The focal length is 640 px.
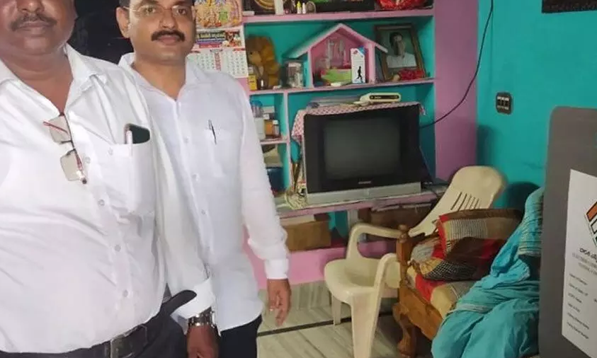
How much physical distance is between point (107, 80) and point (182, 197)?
309 millimetres

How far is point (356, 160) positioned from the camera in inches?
122

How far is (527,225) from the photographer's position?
2.11m

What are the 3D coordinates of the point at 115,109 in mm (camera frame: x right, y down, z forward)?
(-324, -124, 1156)

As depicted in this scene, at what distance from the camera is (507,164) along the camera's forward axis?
3.17 m

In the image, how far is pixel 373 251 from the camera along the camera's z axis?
3.44 m

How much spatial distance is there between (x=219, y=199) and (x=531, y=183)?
1920 mm

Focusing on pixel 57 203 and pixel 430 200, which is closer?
pixel 57 203

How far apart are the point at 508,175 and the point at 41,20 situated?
2571mm

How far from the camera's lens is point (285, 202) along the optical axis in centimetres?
316

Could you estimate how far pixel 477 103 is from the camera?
343 cm

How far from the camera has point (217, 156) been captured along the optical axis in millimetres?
1502

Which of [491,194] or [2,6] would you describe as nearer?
[2,6]

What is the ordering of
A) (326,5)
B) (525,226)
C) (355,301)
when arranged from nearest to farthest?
1. (525,226)
2. (355,301)
3. (326,5)

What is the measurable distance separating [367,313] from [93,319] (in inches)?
68.4

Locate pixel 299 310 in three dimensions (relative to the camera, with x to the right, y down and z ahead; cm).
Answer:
(0, 70, 336)

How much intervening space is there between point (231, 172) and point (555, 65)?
1802mm

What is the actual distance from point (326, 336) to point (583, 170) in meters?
2.29

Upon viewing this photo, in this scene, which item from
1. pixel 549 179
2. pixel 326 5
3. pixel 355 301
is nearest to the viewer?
pixel 549 179

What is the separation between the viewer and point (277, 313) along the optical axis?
1.66m

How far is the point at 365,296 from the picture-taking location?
267 centimetres

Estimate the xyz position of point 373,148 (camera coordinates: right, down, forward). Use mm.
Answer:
(370, -148, 3123)

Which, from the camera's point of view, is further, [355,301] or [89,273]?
[355,301]
